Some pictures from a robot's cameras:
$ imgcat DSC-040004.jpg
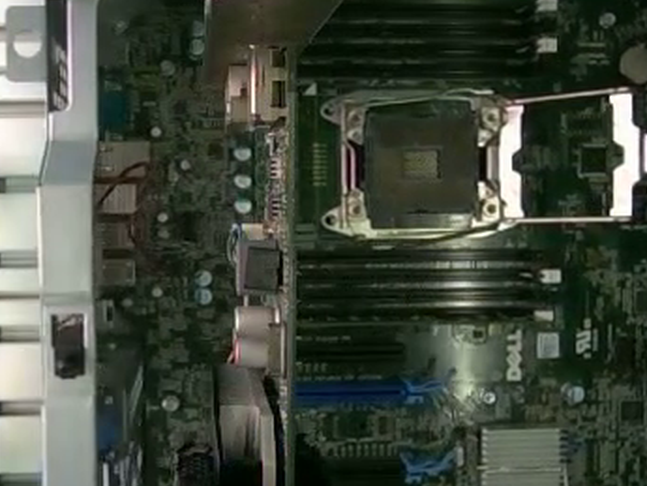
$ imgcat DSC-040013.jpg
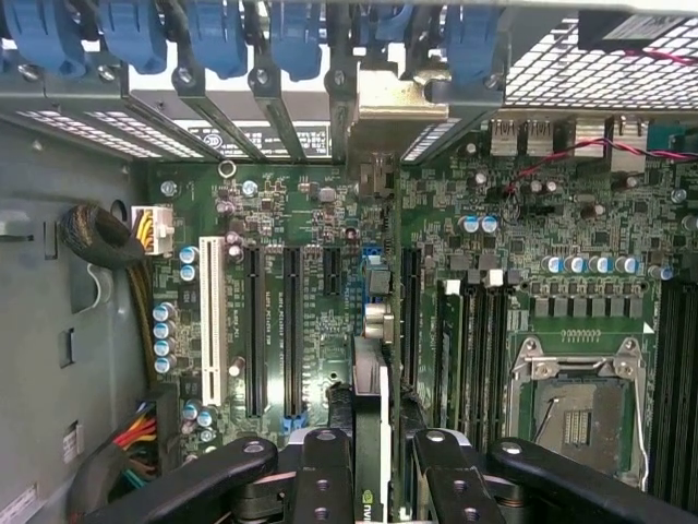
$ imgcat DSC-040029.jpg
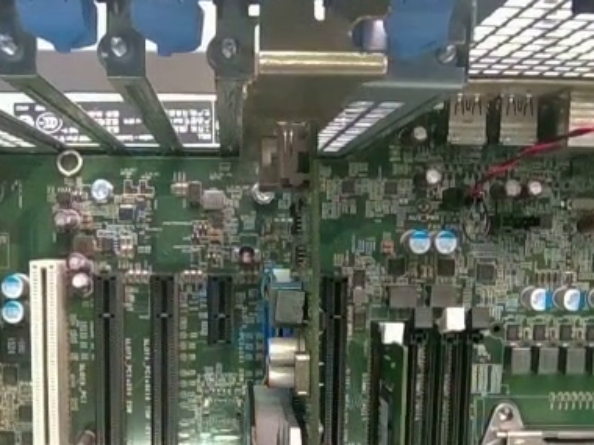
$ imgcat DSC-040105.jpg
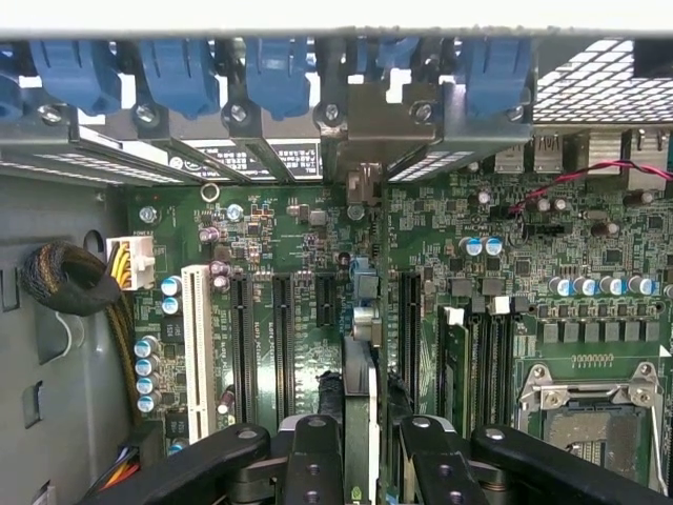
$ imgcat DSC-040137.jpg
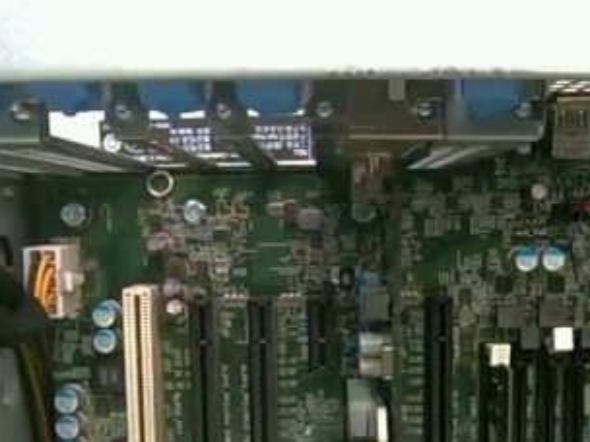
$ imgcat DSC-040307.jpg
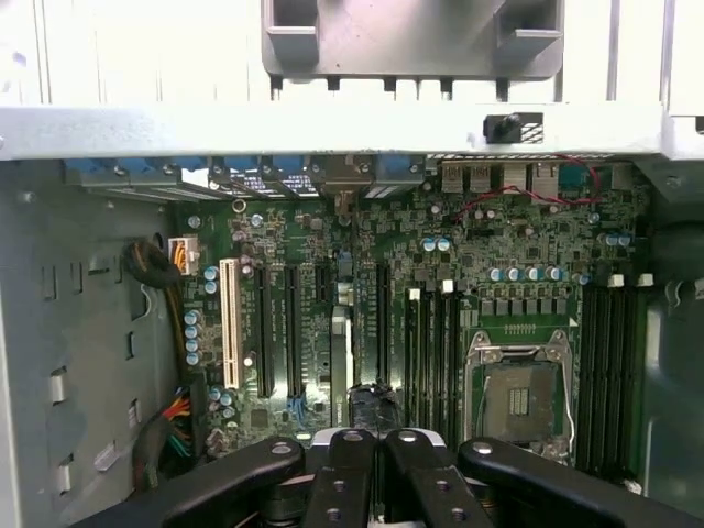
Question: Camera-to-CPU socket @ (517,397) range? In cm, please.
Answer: Approximately 30.4cm

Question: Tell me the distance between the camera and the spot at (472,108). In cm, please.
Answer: Approximately 14.0cm

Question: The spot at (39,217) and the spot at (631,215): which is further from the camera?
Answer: The spot at (631,215)

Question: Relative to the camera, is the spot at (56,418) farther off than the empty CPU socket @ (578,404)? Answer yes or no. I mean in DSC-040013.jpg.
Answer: No

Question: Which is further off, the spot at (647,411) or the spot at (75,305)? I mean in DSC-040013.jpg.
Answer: The spot at (647,411)

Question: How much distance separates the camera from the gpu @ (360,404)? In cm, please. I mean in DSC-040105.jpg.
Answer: Approximately 13.2cm

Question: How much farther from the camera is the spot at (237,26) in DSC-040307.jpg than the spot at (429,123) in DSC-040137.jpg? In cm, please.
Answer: 13.7cm

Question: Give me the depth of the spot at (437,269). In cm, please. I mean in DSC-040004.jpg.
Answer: Approximately 39.1cm

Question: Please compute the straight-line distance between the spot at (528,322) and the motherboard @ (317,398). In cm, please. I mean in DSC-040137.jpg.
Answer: Approximately 7.9cm

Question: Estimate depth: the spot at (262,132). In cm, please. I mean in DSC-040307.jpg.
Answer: Approximately 13.9cm

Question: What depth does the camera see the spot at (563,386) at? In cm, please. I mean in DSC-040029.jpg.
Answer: Approximately 23.7cm

